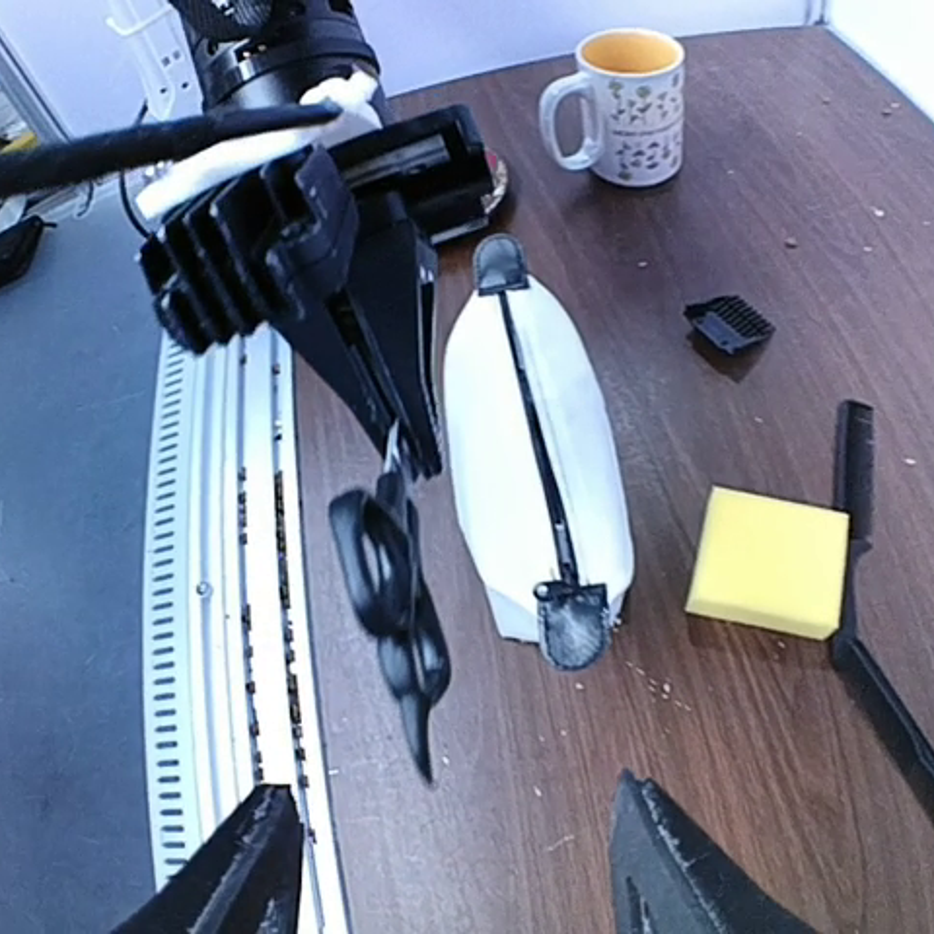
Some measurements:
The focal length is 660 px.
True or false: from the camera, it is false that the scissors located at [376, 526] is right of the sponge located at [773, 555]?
True
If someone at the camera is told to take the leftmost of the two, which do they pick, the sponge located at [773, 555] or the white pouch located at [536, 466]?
The white pouch
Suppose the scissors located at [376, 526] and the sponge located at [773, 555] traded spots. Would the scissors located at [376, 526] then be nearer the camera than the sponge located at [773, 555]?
No
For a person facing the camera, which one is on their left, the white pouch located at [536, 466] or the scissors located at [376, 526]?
The white pouch
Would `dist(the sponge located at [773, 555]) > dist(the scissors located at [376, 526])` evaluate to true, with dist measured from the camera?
Yes
